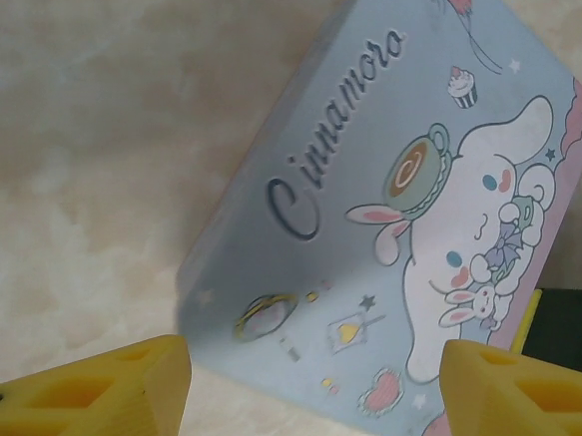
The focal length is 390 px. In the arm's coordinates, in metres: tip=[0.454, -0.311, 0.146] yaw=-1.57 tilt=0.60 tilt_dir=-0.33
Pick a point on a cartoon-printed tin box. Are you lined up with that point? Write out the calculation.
Cartoon-printed tin box: at (382, 229)
Spot straight below the gripper: (292, 329)
Error right in the image ≈ 0.032 m
Error up in the image ≈ 0.034 m
Image right, in the arm's axes = (cos(yaw), sin(yaw)) = (cos(-1.57), sin(-1.57)) = (0.001, -1.000)
Image up, in the arm's axes = (-sin(yaw), cos(yaw)) = (1.000, 0.001)
Move = error right × image right + error up × image up = 0.032 × (0.001, -1.000) + 0.034 × (1.000, 0.001) = (0.034, -0.032) m
Target = tip + move = (0.454, -0.311) + (0.034, -0.032) = (0.488, -0.343) m
Length of the move = √(0.034² + (-0.032)²) = 0.047 m
Lined up (within 0.02 m)? 0.047 ≥ 0.02, so no
